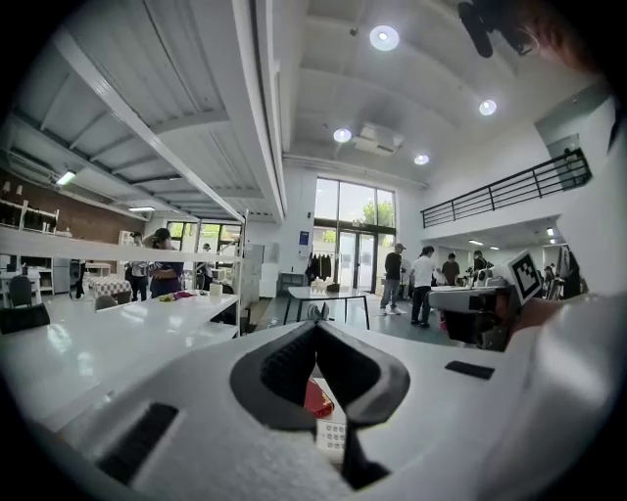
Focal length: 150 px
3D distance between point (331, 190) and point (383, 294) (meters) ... 4.19
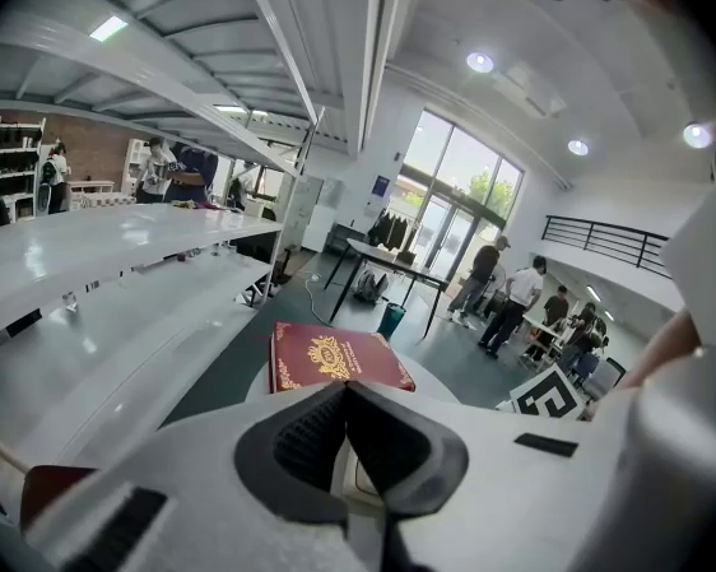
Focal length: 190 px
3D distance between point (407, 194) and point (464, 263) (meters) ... 2.50
